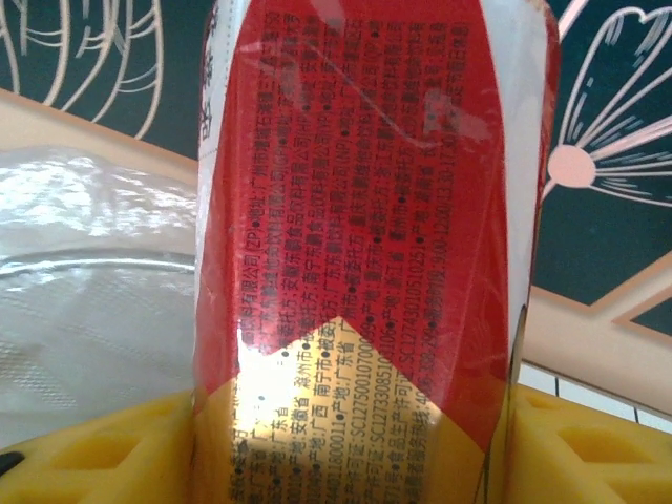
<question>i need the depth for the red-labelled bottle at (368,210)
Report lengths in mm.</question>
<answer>65 millimetres</answer>
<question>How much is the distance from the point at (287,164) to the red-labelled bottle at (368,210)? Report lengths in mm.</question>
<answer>14 millimetres</answer>
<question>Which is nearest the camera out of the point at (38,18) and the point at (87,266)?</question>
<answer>the point at (87,266)</answer>
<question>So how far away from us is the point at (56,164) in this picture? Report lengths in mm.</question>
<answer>147 millimetres</answer>
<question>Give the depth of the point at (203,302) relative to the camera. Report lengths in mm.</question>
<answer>72 millimetres</answer>
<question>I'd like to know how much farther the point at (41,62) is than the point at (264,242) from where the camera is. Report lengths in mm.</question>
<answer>305 millimetres</answer>
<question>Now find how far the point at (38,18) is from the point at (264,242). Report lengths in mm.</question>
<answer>406 millimetres</answer>
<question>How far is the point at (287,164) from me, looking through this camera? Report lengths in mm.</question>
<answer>64 millimetres</answer>
